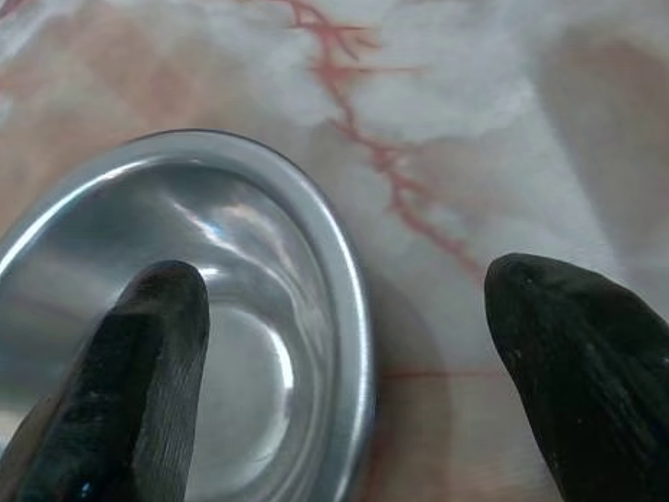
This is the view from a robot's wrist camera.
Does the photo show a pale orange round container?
No.
Determine whether the point at <550, 68> is positioned farther from the camera than the point at <446, 481>.
Yes.
Is the distance from the camera to the steel bowl located at <45, 294> smaller than the distance from the camera to the point at <51, 65>?
Yes.
